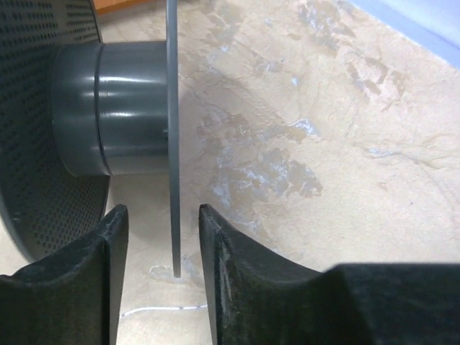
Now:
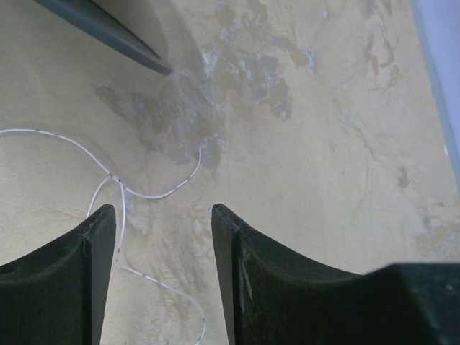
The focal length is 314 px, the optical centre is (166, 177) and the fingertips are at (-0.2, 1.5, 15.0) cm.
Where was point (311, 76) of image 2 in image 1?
[317, 140]
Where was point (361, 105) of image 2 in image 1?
[384, 129]
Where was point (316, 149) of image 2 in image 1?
[367, 200]
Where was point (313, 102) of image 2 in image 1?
[335, 160]
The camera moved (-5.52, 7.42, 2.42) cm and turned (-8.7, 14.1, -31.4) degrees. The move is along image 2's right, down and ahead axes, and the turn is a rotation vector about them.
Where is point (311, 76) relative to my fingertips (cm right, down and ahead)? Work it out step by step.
In image 1: (317, 140)
Lens distortion: small
Without the rotation = (317, 140) rotated by (8.7, -14.1, 31.4) degrees = (244, 157)
Shift in y = 157 - 76 = 81 px
Pixels from centre = 157 - 177 = -20 px
Depth = (focal length · move down - pixels from centre · move ahead) / shift = (314 · 7.42 - (-20) · 2.42) / 81 = (2329.88 - (-48.4)) / 81 = 2378.28 / 81 = 29.4 cm
Right of the camera = (x - centre x) · depth / focal length = (311 - 166) · 29.4 / 314 = 13.6 cm
Down from the camera = (y - centre y) · depth / focal length = (76 - 177) · 29.4 / 314 = -9.5 cm
Offset = (right, down, depth) - fingertips = (13.6, -9.5, 29.4) - (-0.2, 1.5, 15.0) = (13.8, -11.0, 14.4) cm
Between the fingers? no
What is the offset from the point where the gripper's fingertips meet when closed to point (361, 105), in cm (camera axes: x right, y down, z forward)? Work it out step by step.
In image 1: (384, 129)
Lens distortion: small
Without the rotation = (384, 129) rotated by (8.7, -14.1, 31.4) degrees = (294, 179)
Shift in y = 179 - 105 = 74 px
Pixels from centre = 179 - 177 = 2 px
Depth = (focal length · move down - pixels from centre · move ahead) / shift = (314 · 7.42 - 2 · 2.42) / 74 = (2329.88 - 4.84) / 74 = 2325.04 / 74 = 31.4 cm
Right of the camera ≈ 19.7 cm
Down from the camera ≈ -7.4 cm
Offset = (right, down, depth) - fingertips = (19.7, -7.4, 31.4) - (-0.2, 1.5, 15.0) = (19.9, -8.9, 16.4) cm
Between the fingers? no
